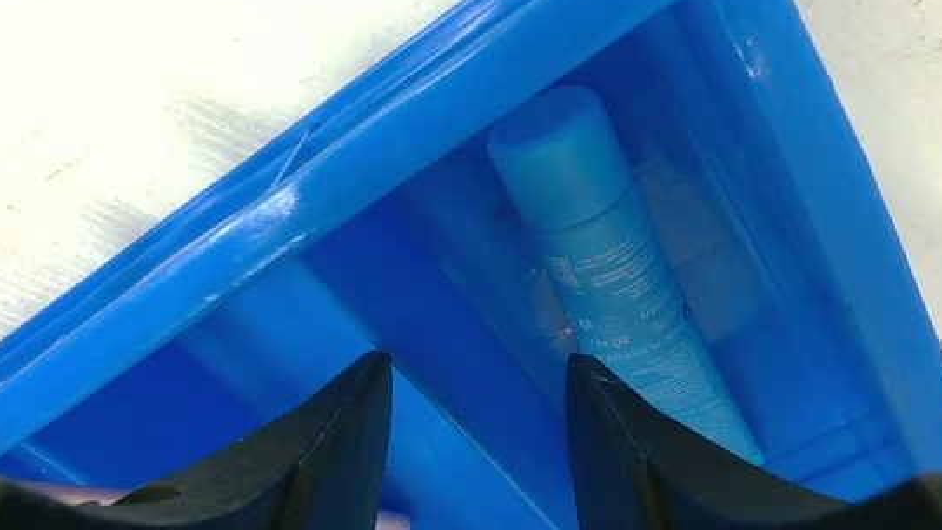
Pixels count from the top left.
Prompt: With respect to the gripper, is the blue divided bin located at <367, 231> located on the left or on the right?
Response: Left.

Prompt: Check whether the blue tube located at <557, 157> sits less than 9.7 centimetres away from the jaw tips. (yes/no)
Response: Yes.

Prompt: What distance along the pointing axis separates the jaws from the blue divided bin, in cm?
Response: 3.8 centimetres.

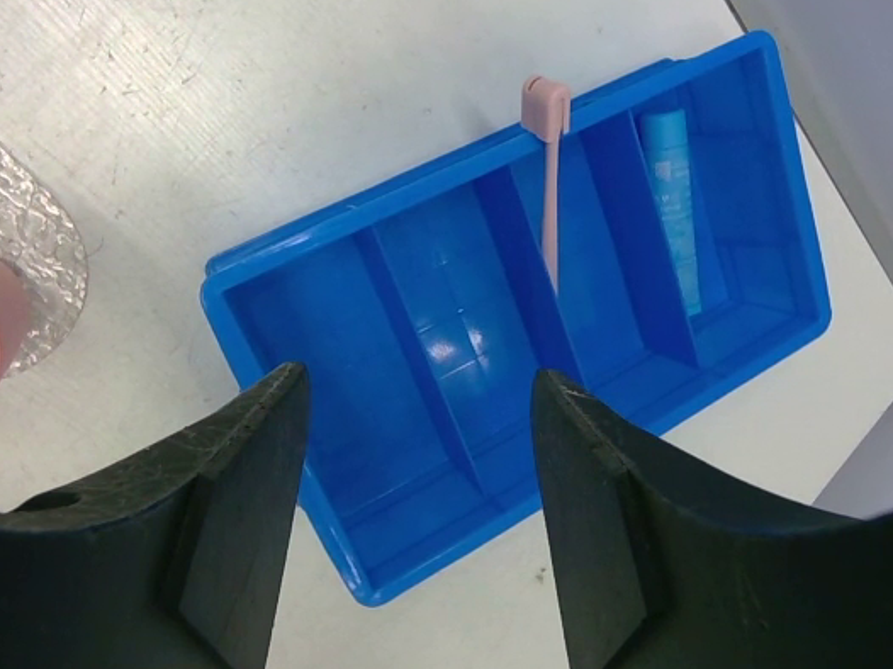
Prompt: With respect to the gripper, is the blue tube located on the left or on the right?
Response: Right.

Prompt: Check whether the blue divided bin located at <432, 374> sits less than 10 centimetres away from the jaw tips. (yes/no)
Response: No.

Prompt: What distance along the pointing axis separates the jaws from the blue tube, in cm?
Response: 27.5 centimetres.

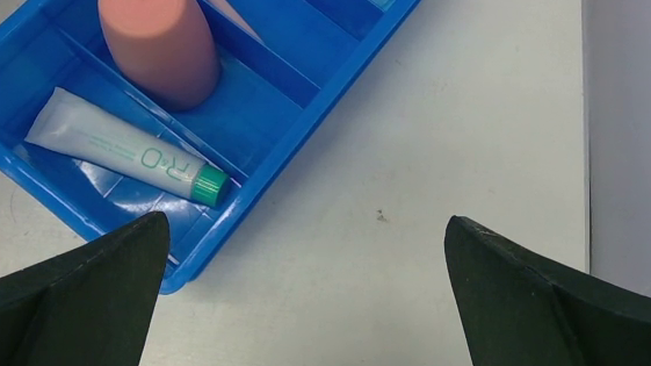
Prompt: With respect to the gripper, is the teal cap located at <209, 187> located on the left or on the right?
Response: Left.

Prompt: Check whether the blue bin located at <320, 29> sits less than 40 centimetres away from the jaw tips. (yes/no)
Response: Yes.

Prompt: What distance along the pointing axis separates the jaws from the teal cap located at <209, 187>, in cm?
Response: 12.2 centimetres.

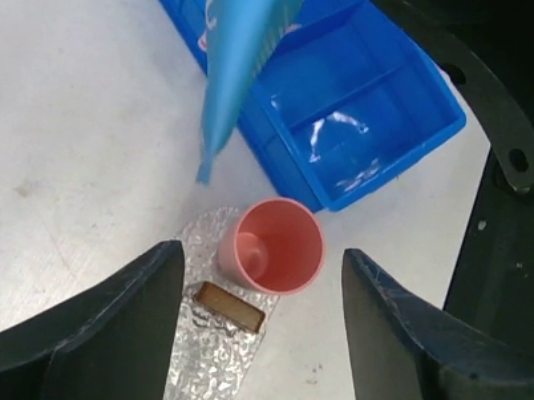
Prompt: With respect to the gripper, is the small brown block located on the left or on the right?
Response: Left.

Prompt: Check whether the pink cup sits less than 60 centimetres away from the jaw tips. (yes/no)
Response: Yes.

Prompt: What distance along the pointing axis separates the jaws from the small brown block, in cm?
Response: 12.0 centimetres.

